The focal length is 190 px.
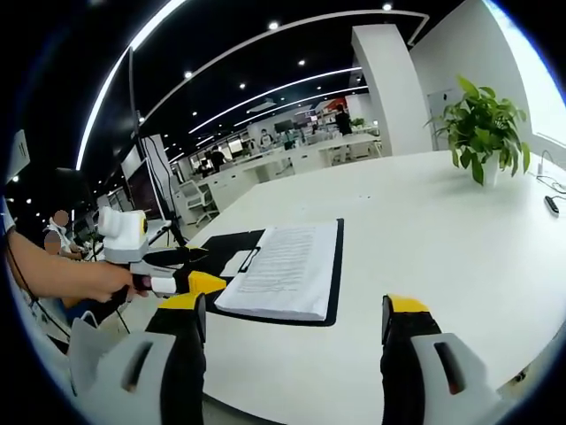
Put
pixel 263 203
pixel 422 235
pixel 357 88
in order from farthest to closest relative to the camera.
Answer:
pixel 357 88
pixel 263 203
pixel 422 235

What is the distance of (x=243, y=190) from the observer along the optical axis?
2740 mm

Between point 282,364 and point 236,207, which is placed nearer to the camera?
point 282,364

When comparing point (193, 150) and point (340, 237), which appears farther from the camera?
point (193, 150)

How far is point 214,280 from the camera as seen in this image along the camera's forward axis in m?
0.209

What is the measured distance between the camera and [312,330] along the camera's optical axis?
23.5cm

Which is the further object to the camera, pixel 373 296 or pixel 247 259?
pixel 247 259

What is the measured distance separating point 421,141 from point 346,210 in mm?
2637

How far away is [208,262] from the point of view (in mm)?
501

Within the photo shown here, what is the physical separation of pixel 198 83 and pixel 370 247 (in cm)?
436.4

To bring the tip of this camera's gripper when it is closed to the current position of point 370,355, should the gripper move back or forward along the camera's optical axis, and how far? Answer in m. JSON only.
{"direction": "forward", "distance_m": 0.045}

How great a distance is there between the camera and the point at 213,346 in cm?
23.9

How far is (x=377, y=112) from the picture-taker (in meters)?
2.415

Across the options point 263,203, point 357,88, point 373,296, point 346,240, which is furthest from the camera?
point 357,88

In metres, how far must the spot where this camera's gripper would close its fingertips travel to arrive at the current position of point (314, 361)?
0.144

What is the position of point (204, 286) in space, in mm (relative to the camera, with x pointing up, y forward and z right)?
(-86, 202, -106)

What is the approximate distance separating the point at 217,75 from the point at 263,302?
14.325ft

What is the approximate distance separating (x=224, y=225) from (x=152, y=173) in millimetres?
367

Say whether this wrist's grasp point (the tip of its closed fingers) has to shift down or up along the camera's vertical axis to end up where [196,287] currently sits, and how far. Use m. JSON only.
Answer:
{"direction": "down", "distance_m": 0.025}

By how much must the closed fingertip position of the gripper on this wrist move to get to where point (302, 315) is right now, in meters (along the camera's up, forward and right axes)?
(-0.088, 0.129, 0.014)

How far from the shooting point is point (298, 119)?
4.756m

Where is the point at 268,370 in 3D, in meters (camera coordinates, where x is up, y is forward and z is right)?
(-0.209, 0.189, -0.030)

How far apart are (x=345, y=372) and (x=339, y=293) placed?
138mm

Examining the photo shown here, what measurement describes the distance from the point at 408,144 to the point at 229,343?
2.979 metres

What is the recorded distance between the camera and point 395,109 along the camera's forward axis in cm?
203.2

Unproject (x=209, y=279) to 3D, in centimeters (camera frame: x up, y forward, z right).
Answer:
(-7.7, 20.6, -10.1)

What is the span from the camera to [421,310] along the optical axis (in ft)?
0.346
